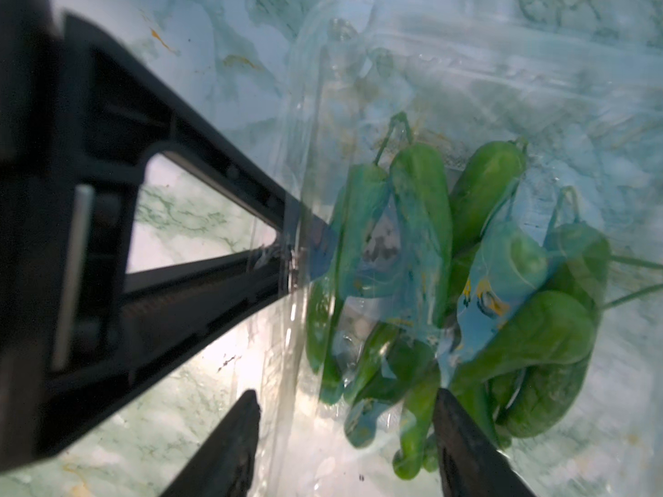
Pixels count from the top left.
The forward offset of the container located at (633,123) from the gripper's fingertips along the tool axis is 91 mm.
Relative to my fingers, the container located at (633,123) is on my right.
To line up on the container located at (633,123), the camera view shows the gripper should go up.
